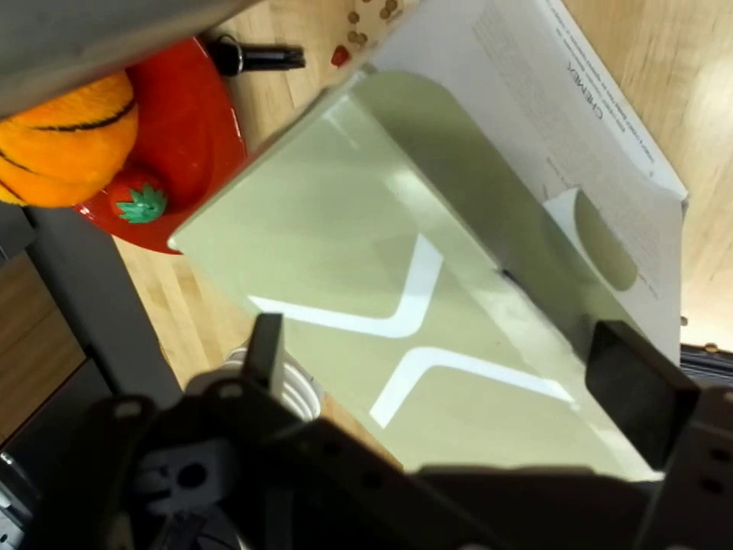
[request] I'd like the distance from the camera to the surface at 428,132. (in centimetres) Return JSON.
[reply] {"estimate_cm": 14.7}
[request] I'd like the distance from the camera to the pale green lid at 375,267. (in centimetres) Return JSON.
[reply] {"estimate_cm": 16.7}
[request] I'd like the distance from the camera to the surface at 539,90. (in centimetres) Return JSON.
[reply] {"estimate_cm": 20.9}
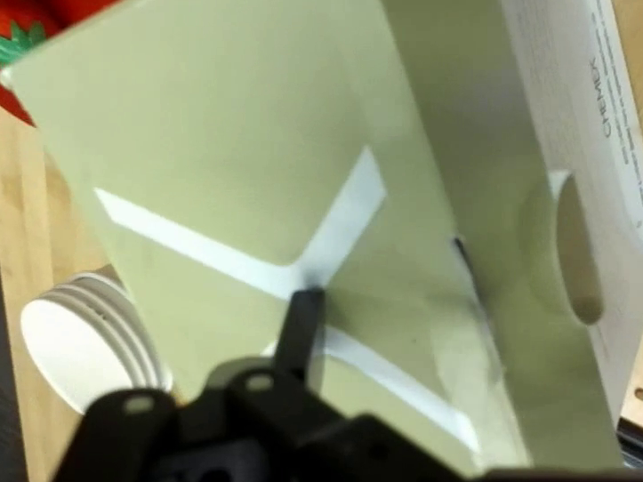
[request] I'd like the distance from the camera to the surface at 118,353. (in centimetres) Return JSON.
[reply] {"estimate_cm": 31.7}
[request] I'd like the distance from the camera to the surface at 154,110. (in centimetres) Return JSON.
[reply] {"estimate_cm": 16.2}
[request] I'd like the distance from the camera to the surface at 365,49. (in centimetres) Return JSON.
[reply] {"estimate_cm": 12.3}
